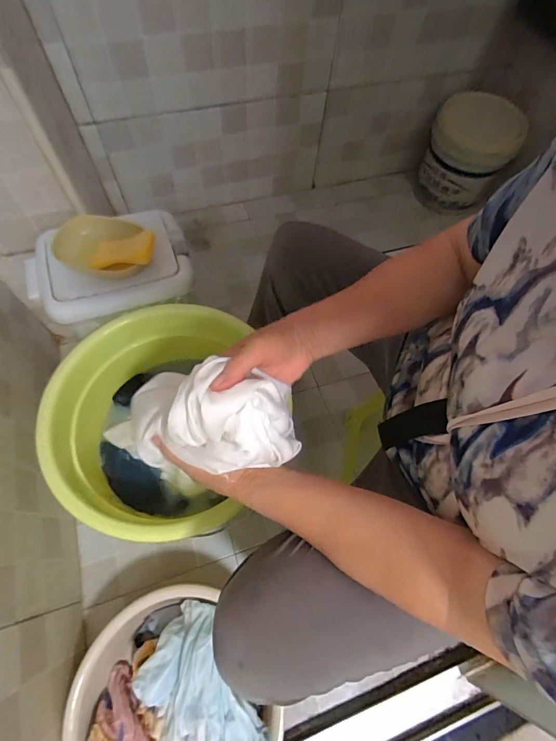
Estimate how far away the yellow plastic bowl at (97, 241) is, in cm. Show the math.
Opposite edges: (54, 238), (153, 253)
Physical size: about 16.7 cm
Size in pixels = sqrt((153 - 54)^2 + (253 - 238)^2) = 100 px
Focal length: about 360 px
Depth = focal length * physical size / size in pixels = 360 * 16.7 / 100 = 60.1 cm
